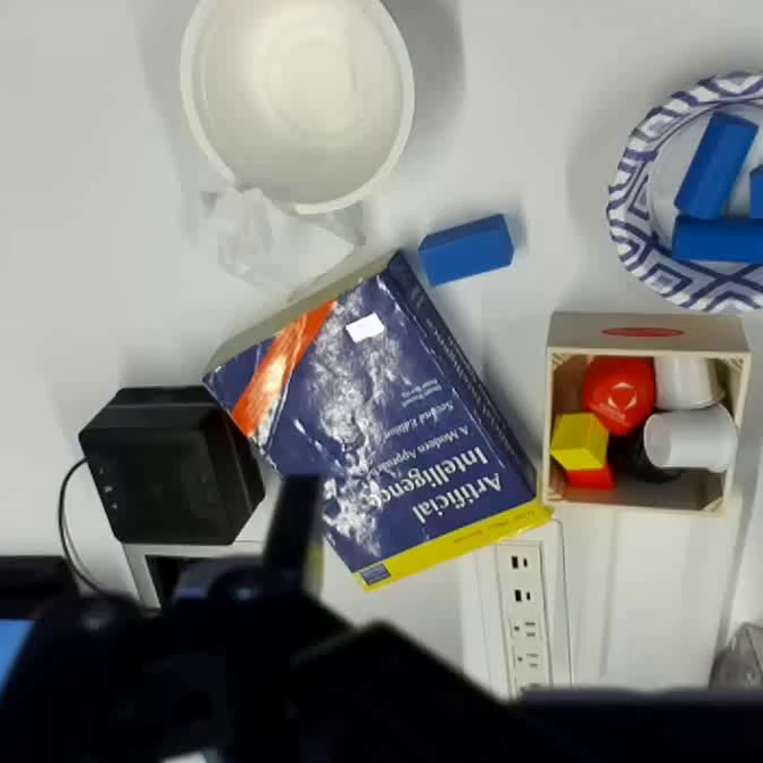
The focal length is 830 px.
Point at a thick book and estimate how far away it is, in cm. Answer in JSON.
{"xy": [381, 422], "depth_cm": 63.8}
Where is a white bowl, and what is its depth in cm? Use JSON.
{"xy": [299, 91], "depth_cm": 57.5}
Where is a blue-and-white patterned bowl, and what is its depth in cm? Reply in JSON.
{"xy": [632, 216], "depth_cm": 55.8}
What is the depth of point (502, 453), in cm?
64.1
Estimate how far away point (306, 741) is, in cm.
9.8
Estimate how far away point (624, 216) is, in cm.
55.2
